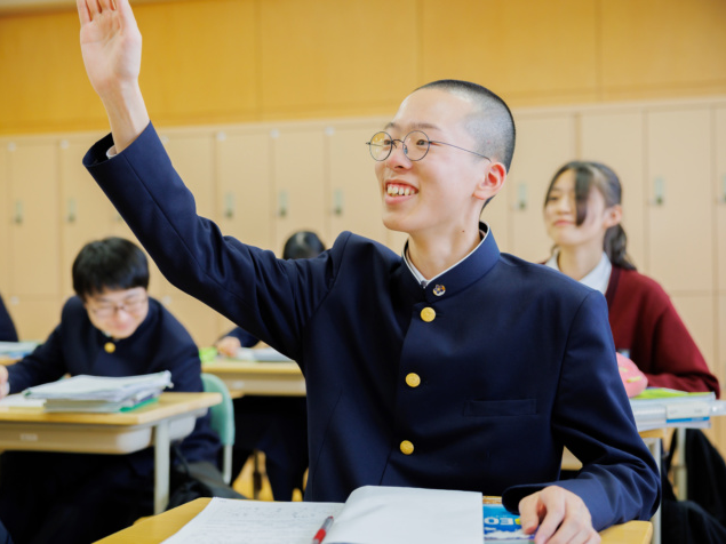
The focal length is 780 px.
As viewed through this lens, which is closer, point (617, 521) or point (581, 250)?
point (617, 521)

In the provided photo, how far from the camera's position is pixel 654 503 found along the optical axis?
3.61 ft

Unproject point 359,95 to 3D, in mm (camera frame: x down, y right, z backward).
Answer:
(-1290, -25, -5684)

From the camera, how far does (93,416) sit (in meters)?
2.10

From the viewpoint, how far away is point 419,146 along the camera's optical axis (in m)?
1.23

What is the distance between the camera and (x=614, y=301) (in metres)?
2.65

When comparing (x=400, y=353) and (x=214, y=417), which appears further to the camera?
(x=214, y=417)

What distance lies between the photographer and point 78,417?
211 centimetres

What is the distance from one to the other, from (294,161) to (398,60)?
3.58 feet

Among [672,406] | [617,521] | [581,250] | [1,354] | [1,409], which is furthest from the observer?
[1,354]

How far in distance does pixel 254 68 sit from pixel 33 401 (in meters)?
4.01

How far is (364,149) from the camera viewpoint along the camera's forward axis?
17.0 feet

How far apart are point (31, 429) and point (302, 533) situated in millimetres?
1561

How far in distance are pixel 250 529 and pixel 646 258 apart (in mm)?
4297

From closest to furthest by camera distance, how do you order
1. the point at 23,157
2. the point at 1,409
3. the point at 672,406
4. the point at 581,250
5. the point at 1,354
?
the point at 672,406, the point at 1,409, the point at 581,250, the point at 1,354, the point at 23,157

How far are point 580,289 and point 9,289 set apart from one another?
5.57 meters

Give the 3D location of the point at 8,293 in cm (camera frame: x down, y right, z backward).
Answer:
(16, -269, -586)

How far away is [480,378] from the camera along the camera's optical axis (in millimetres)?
1152

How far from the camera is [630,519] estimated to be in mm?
1031

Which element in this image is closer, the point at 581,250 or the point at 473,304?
the point at 473,304

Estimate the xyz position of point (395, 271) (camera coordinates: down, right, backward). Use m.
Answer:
(0.00, 0.05, -1.32)

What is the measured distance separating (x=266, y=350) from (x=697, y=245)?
273 centimetres

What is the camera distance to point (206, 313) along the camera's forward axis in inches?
214
